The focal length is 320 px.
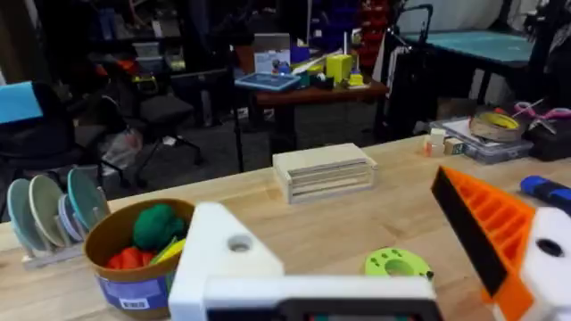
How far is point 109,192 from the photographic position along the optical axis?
2298mm

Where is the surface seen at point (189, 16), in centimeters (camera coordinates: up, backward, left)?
(161.6, -356.6, 102.6)

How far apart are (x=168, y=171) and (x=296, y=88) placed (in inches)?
55.44

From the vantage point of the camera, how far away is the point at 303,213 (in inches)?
23.08

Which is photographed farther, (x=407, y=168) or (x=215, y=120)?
(x=215, y=120)

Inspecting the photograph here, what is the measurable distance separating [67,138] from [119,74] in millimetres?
609

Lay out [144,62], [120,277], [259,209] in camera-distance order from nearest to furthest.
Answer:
[120,277]
[259,209]
[144,62]

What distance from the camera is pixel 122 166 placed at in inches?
101.60

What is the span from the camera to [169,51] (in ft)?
11.86

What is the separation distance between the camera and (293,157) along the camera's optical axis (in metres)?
0.67

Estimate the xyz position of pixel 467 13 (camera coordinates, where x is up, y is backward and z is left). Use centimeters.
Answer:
(120.5, -260.8, -147.9)

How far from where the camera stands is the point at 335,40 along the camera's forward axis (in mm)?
3764

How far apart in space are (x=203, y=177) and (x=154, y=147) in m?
0.56

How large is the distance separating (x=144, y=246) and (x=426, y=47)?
2.27m

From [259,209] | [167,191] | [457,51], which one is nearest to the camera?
[259,209]

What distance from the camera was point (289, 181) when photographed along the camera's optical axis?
591mm

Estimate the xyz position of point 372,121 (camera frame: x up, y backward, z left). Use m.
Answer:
(0.428, -3.308, -0.911)

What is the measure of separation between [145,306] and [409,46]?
6.965 ft

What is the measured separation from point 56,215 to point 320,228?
412 millimetres

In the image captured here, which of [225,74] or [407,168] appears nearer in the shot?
[407,168]

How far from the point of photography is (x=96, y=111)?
2672mm

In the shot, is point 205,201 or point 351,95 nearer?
point 205,201

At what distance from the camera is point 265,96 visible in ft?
5.14
